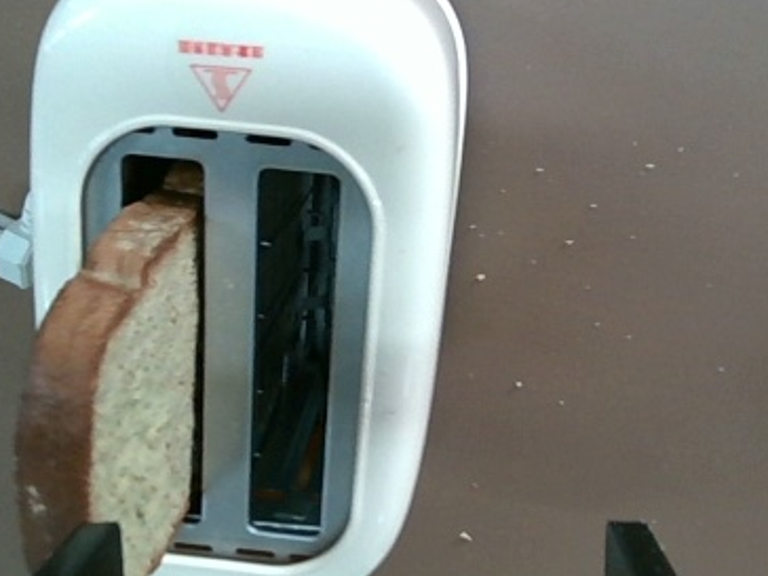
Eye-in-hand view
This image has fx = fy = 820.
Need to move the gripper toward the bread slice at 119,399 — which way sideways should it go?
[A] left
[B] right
[A] left

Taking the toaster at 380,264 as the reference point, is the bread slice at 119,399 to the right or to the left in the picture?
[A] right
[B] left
[B] left

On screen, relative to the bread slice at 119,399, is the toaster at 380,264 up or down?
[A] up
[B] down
[A] up

